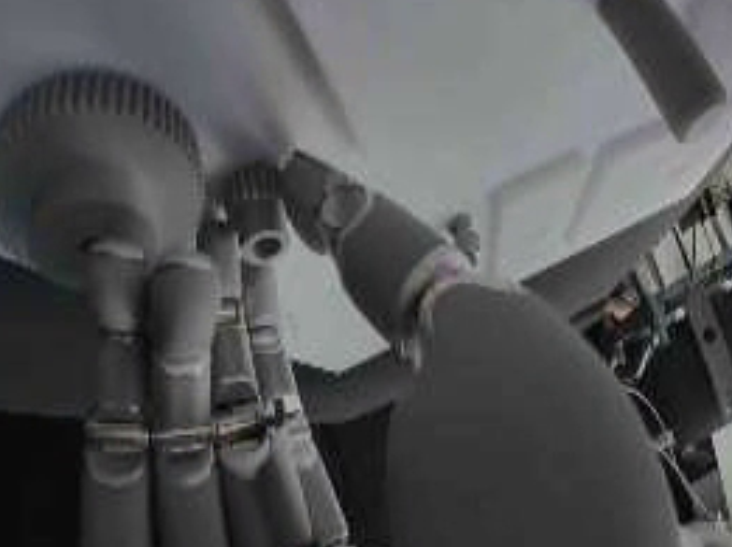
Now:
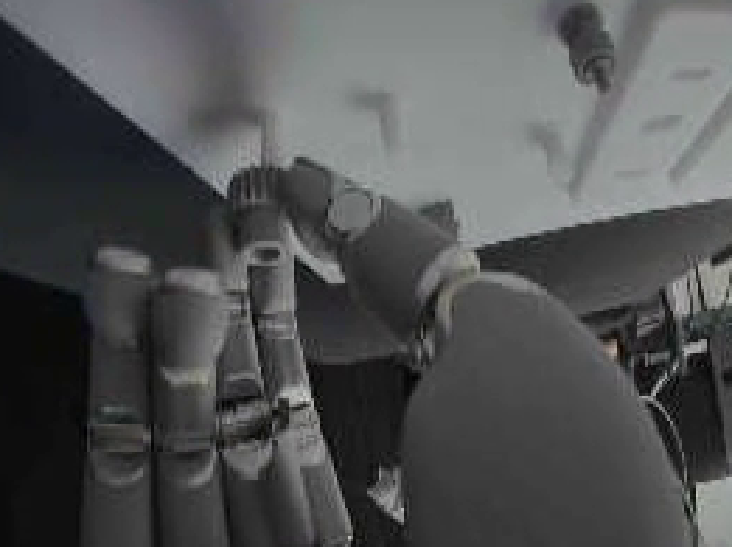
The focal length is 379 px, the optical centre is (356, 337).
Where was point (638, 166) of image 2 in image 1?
[536, 250]
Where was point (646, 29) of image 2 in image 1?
[499, 211]
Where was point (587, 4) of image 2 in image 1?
[459, 213]
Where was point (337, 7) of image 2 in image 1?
[321, 267]
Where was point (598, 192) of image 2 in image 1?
[514, 270]
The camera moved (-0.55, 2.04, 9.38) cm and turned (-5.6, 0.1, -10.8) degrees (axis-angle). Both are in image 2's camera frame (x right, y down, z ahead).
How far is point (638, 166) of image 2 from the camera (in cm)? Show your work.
Same point in image 1: (536, 250)
Lens distortion: too large to triangulate
Depth ≈ 15.5 cm
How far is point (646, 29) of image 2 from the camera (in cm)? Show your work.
Same point in image 1: (499, 211)
Lens distortion: too large to triangulate
Depth ≈ 7.8 cm
